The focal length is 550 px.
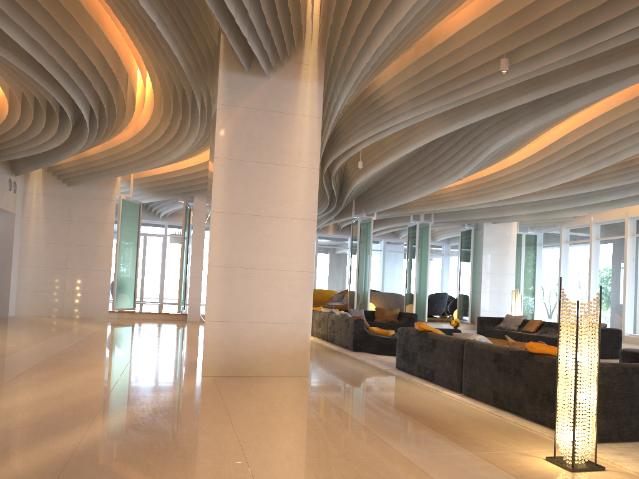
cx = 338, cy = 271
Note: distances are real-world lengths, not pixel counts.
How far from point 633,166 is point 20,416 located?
36.1 feet

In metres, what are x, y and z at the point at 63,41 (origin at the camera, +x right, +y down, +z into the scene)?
(-3.15, -2.63, 6.33)

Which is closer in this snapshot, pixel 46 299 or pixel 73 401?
pixel 73 401

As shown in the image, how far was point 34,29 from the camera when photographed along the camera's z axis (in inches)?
234

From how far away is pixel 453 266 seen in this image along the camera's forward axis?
2560cm

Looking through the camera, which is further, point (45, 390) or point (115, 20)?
point (115, 20)

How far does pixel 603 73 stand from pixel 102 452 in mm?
5975

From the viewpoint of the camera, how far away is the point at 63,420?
13.2 feet

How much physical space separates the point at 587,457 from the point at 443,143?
315 inches

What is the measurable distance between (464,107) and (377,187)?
24.2 feet

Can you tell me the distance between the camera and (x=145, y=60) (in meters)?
7.36

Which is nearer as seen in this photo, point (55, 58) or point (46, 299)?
point (55, 58)

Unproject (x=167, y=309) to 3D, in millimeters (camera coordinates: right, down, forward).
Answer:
(-5578, 1227, 18039)

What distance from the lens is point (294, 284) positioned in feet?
21.6

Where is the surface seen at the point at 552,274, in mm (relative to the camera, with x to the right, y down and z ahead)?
(7261, 112, 18786)

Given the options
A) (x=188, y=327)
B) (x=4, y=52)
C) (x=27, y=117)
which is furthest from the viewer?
(x=188, y=327)

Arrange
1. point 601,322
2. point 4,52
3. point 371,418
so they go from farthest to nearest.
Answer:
1. point 601,322
2. point 4,52
3. point 371,418

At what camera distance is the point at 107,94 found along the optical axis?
8760mm

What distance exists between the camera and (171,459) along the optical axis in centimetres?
324

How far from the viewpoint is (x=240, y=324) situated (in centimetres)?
639

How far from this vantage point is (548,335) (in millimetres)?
11774

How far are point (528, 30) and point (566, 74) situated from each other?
99cm

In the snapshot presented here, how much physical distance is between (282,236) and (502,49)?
319cm
